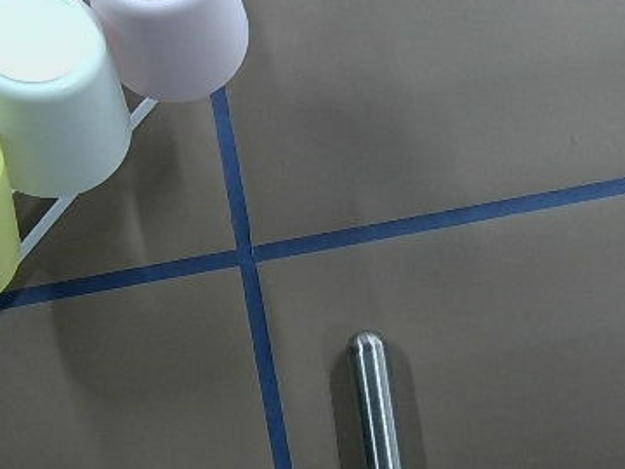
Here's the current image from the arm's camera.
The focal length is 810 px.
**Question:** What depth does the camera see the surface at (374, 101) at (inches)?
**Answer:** roughly 19.2 in

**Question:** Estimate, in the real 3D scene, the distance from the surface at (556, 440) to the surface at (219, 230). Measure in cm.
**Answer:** roughly 22.9 cm

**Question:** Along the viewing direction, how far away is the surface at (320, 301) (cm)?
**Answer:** roughly 46.9 cm

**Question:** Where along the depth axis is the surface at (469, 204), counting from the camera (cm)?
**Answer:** roughly 47.6 cm

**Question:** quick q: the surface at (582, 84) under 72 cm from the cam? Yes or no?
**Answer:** yes

